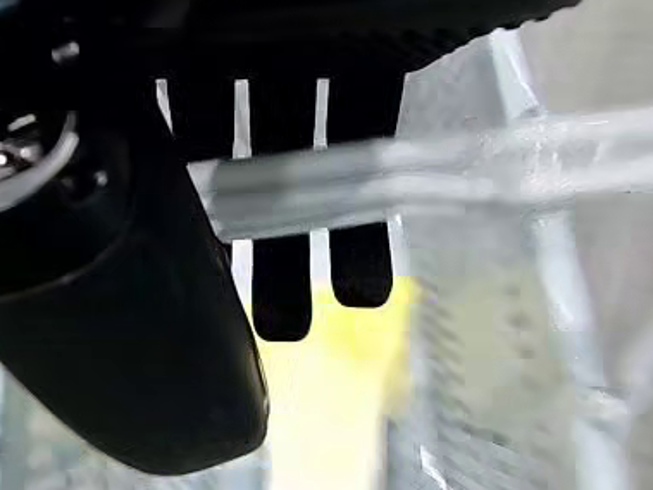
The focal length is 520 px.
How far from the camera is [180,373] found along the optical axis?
7.0 cm

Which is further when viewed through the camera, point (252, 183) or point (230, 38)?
point (252, 183)

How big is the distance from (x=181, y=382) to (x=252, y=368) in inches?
0.55

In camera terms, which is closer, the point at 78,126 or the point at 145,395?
the point at 78,126

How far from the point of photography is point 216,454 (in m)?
0.085

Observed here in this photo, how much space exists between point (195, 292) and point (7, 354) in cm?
2.4

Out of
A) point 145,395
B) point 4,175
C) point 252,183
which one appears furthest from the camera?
point 252,183

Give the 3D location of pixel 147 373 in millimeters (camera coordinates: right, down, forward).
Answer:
(-24, 17, 67)

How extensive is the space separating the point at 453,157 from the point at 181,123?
0.200 ft

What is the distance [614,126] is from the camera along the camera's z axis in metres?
0.149

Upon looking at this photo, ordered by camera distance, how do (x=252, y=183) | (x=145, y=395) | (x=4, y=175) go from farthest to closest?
1. (x=252, y=183)
2. (x=145, y=395)
3. (x=4, y=175)

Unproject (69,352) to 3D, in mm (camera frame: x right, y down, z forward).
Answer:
(-32, 13, 60)

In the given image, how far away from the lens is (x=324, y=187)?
0.369 ft

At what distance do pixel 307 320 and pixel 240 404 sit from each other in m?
0.060

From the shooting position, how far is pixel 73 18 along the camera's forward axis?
4.7 cm

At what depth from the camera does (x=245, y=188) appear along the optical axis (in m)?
0.109

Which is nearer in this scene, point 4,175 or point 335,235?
point 4,175

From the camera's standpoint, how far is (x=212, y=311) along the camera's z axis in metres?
0.068

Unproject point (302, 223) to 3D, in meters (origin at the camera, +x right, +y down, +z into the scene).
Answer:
(-0.006, -0.005, 0.115)

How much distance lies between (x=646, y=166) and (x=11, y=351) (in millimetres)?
161

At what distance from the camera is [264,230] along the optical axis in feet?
0.370

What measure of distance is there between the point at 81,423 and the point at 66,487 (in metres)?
0.228

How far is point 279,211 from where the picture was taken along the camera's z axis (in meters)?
0.112
